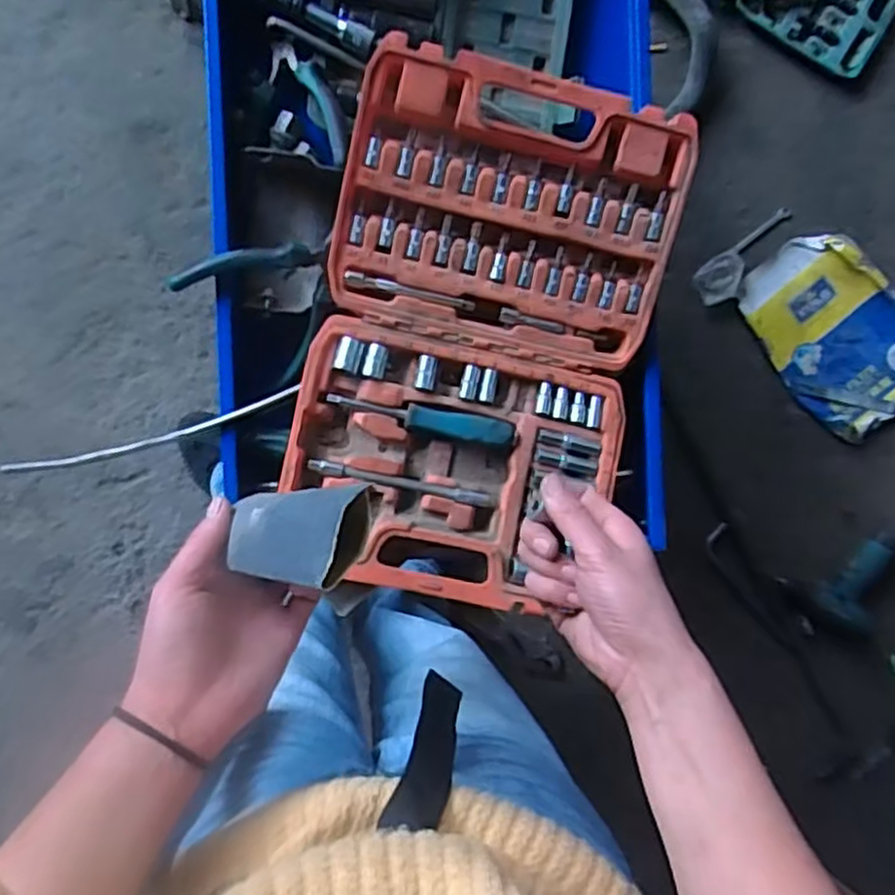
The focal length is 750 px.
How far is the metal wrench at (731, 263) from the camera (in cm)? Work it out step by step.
Opposite edges: (693, 286), (792, 214)
Real size across the line of sight ≈ 20.3 cm
Size in pixels = sqrt((792 - 693)^2 + (286 - 214)^2) = 122 px
Depth = focal length * real size / size in pixels = 750 * 20.3 / 122 = 124.8 cm
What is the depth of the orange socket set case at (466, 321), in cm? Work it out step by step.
Opposite edges: (539, 72), (411, 592)
Real size across the line of sight ≈ 39.7 cm
Size in pixels = sqrt((539 - 411)^2 + (592 - 72)^2) = 536 px
Depth = focal length * real size / size in pixels = 750 * 39.7 / 536 = 55.6 cm
